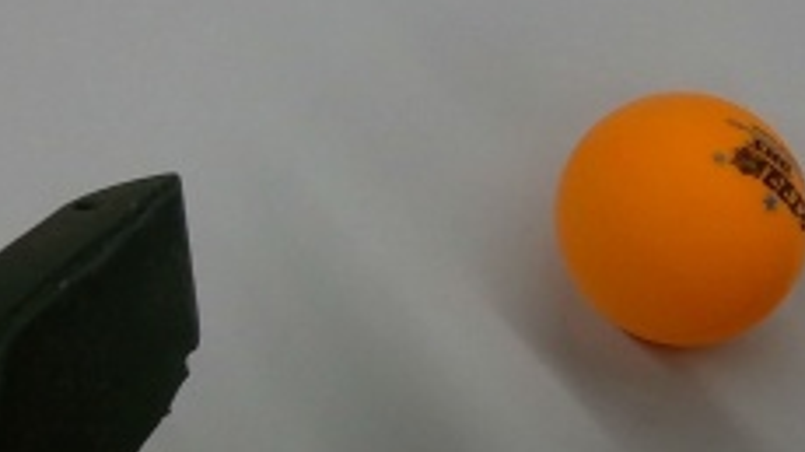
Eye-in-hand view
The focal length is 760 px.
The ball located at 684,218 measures 37 mm across.
